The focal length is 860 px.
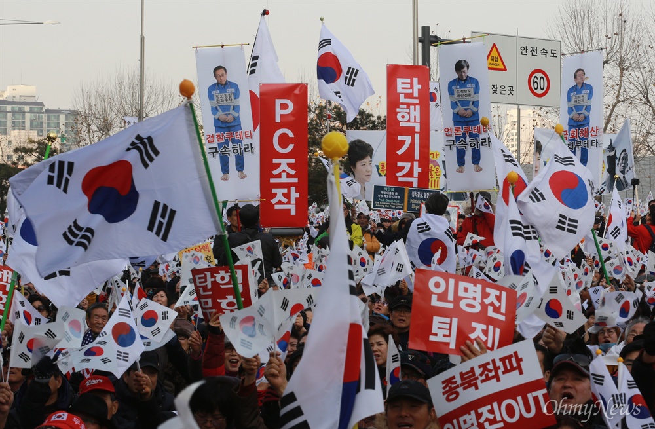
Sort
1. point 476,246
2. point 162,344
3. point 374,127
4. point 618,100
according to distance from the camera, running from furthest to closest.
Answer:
point 374,127
point 618,100
point 476,246
point 162,344

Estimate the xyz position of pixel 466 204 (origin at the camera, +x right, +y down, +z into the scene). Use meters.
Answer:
(4.39, -0.33, 27.34)

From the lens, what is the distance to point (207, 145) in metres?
12.4

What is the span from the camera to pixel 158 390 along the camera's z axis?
6.06m

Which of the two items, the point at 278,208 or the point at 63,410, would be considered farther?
the point at 278,208

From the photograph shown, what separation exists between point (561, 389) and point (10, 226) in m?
5.60

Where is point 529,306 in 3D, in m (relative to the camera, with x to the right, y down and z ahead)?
(1.40, 0.64, 5.99)

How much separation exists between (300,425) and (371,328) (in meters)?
2.60

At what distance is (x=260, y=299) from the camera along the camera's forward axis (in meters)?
5.25

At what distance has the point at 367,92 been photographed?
13141mm

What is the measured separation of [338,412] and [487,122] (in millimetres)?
6489

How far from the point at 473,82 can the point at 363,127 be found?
78.4 ft

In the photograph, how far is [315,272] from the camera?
8.69 meters

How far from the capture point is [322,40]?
12.8m

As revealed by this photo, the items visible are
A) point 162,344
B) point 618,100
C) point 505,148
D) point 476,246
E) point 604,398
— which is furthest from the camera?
point 618,100

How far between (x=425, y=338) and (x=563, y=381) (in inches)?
36.6

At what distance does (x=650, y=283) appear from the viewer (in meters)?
8.12

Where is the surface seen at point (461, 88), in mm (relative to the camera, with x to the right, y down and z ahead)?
(1952, -1842, 12586)

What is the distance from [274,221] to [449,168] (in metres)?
3.49

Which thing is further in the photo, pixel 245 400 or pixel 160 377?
pixel 160 377

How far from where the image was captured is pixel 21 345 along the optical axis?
581cm

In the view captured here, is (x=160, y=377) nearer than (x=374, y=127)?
Yes

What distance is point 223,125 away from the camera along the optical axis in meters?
12.5
